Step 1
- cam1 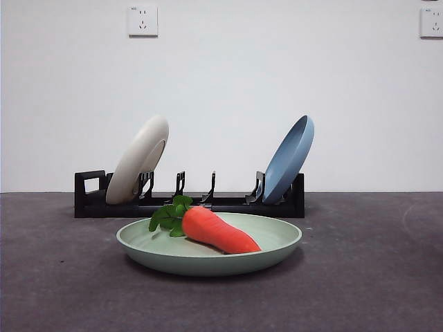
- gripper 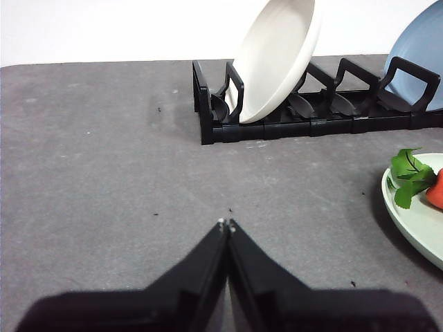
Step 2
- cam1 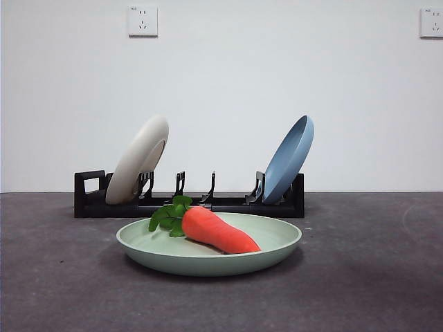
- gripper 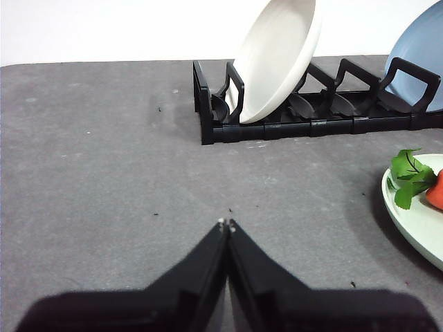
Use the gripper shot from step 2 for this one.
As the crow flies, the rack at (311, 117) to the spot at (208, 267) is 15.4 inches.
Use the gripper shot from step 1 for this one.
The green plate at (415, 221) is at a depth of 11.9 inches.
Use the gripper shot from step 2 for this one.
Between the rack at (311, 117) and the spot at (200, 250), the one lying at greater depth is the rack at (311, 117).
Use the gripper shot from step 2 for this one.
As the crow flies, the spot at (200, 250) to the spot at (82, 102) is 19.3 inches.
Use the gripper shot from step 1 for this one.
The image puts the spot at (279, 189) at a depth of 13.5 inches.
